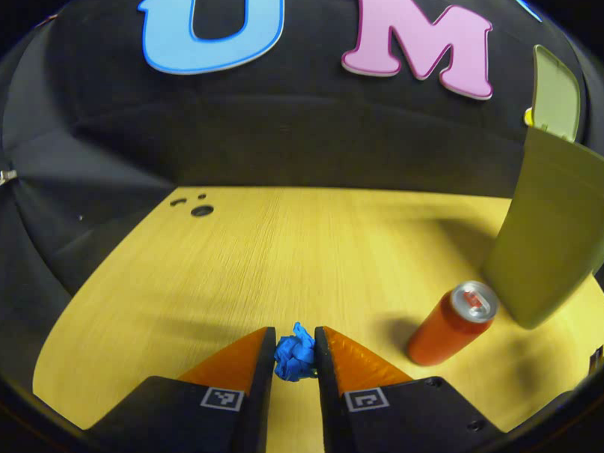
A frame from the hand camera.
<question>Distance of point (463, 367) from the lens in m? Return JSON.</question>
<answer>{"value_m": 0.187}</answer>
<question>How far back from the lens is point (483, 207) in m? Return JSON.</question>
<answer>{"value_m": 0.537}</answer>
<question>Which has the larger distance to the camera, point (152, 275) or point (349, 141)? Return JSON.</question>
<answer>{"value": "point (349, 141)"}</answer>
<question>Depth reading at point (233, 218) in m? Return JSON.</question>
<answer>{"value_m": 0.465}</answer>
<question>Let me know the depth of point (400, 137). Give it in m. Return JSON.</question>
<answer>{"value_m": 0.449}</answer>
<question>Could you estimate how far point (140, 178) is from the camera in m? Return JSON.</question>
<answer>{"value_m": 0.498}</answer>
